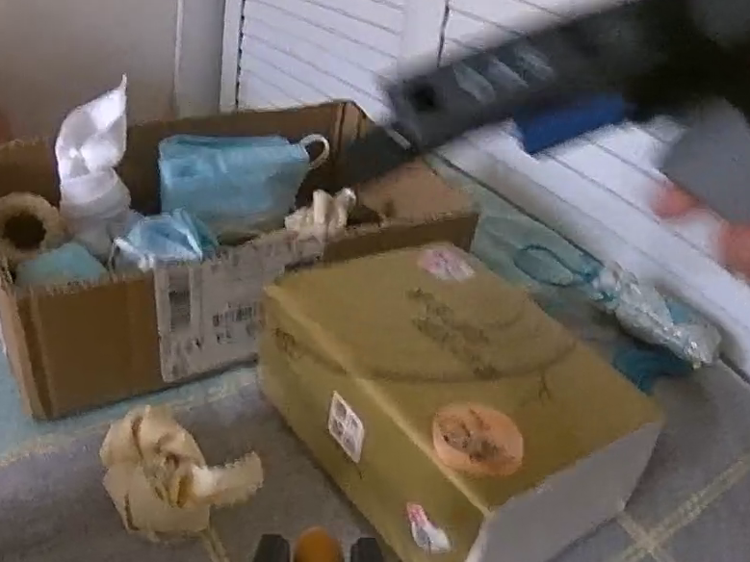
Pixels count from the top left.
Q: After a vertical flip (top swapped with bottom), which half of the image would the knotted beige rag seen at [161, 481] be in, right or left? Return JSON.
A: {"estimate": "left"}
Q: To move the knotted beige rag seen at [161, 481] toward the frame edge it is already nearest, should the wrist yaw left or right? Return JSON.
A: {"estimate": "right"}
